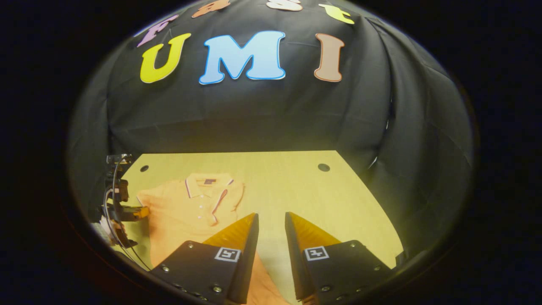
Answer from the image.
Prompt: Between the surface at <348, 175> and the surface at <186, 211>, which is further from where the shot was taken?
Response: surface at <348, 175>

Prompt: Between the surface at <216, 113> and the surface at <288, 188>, which is further from where the shot was taken?
Response: surface at <216, 113>

Prompt: please estimate depth for the surface at <178, 164>
[inches] Number only.
Response: 21.2

Prompt: Could you work out the distance between the surface at <194, 107> and the surface at <348, 175>, in inches? Number only.
Response: 30.3

Prompt: Length of the straight line joining the surface at <178, 164> and the surface at <216, 113>, in inches? Number only.
Response: 12.9

Prompt: Estimate the true distance between the surface at <288, 188> and the surface at <296, 83>. [inches] Number only.
Response: 19.1

Prompt: Report the depth value at the surface at <296, 83>. [inches] Number only.
Response: 19.7

Prompt: I want to know how far the surface at <194, 107> is from the camera. [inches] Number only.
Response: 20.4

